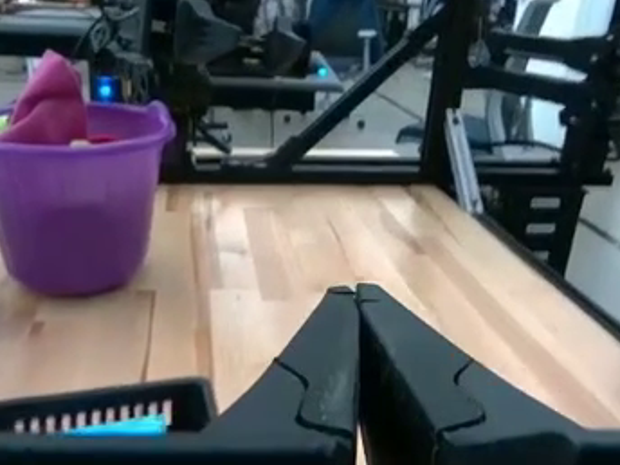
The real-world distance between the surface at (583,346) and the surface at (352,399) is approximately 0.440 m.
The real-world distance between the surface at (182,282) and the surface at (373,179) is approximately 0.368 m.
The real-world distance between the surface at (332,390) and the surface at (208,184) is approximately 0.692 m.
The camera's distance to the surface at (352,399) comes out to 0.067 m.
